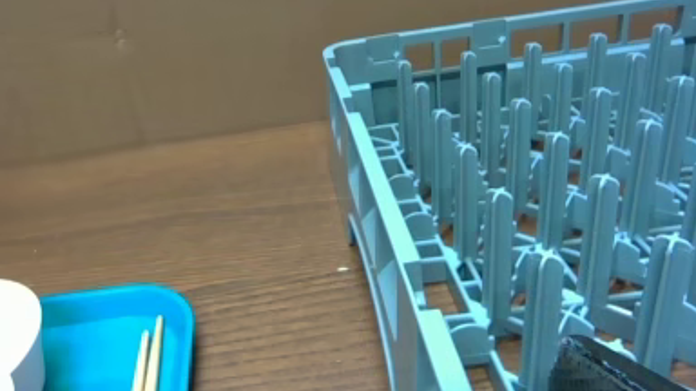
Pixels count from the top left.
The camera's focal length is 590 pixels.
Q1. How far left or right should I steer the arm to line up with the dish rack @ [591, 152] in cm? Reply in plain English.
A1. The side offset from the fingertips to the dish rack works out to 21 cm right.

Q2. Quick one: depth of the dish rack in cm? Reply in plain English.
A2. The dish rack appears at a camera distance of 37 cm.

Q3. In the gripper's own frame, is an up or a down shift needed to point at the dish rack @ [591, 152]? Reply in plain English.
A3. For pointing at the dish rack @ [591, 152], the required vertical shift in the gripper's frame is down.

